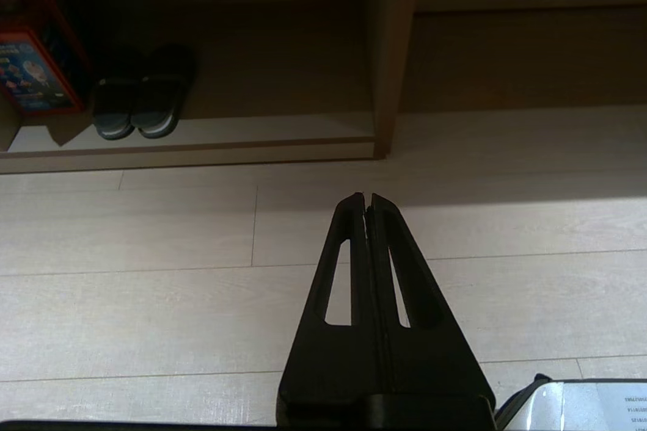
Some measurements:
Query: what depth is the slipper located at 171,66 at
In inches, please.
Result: 35.8
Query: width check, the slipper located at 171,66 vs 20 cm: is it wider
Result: No.
